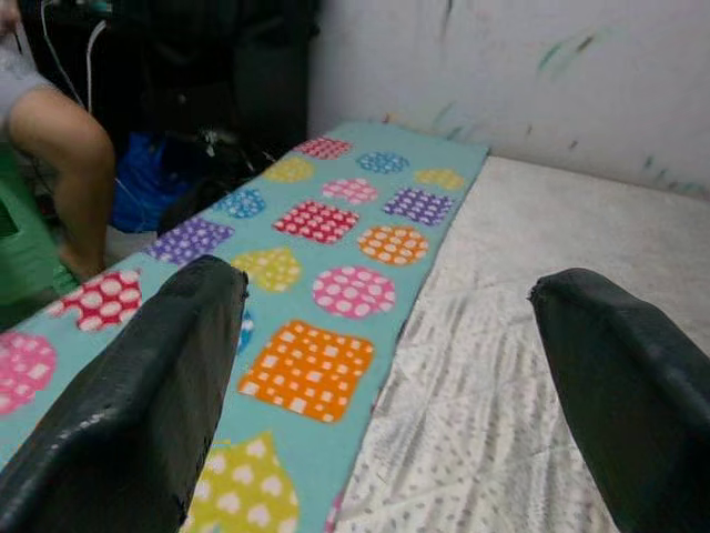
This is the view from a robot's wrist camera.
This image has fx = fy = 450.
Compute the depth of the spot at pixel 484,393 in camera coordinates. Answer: around 53.2 cm
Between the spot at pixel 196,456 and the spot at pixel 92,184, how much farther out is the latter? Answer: around 81.6 cm
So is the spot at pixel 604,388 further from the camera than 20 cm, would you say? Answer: nope
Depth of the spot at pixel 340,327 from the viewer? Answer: around 60.4 cm
